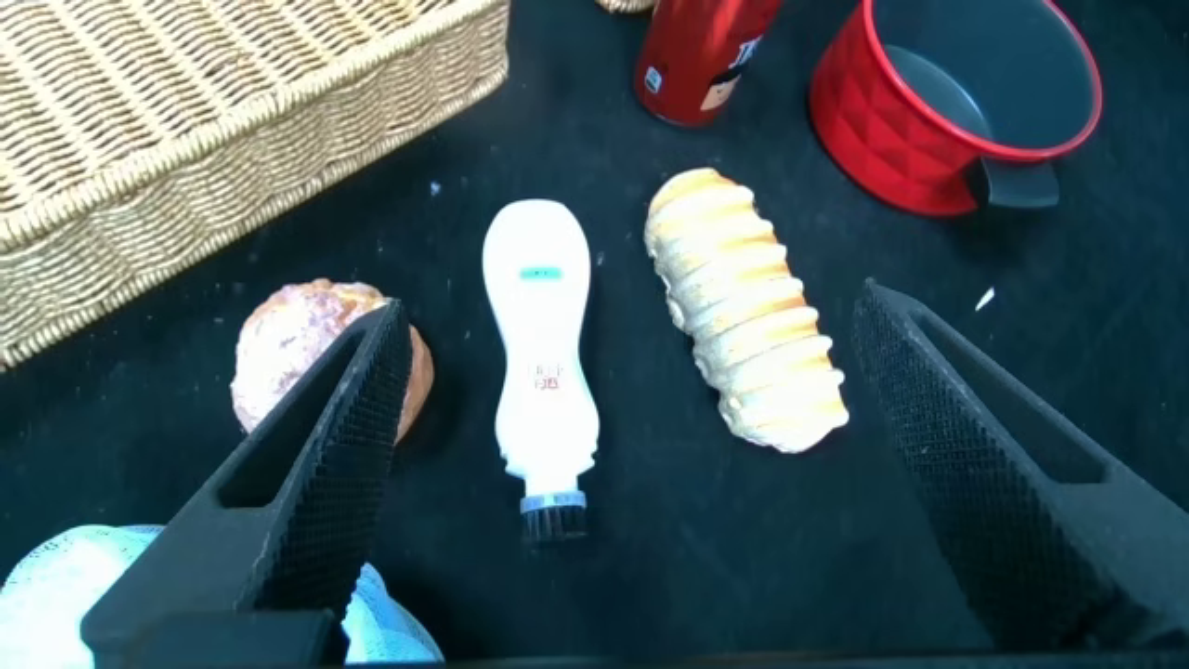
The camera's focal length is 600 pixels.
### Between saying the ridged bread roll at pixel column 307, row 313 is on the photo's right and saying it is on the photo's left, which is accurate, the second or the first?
the second

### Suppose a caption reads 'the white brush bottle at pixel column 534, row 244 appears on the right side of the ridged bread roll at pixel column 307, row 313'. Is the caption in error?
no

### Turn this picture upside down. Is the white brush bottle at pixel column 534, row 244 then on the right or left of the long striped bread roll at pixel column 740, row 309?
right

